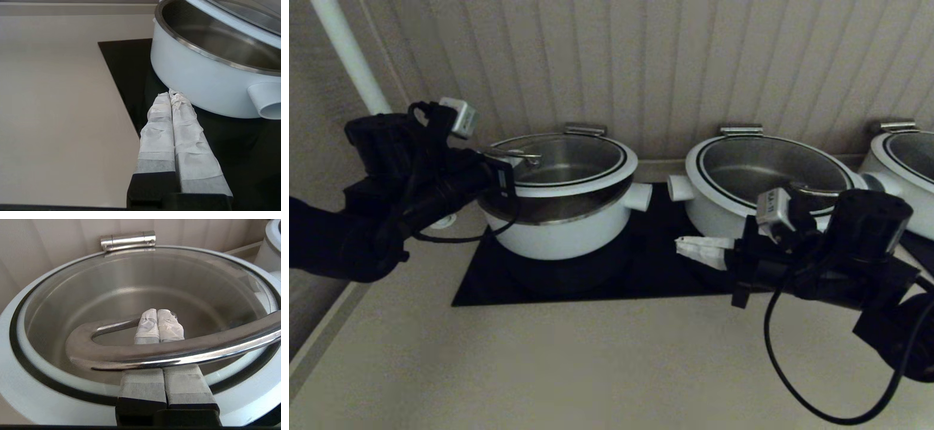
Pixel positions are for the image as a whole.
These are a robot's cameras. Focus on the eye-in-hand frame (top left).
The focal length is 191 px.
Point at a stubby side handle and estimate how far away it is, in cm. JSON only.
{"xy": [278, 101], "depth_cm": 25.3}
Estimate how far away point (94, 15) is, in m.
0.565
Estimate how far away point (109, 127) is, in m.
0.300
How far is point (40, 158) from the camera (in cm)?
25.1
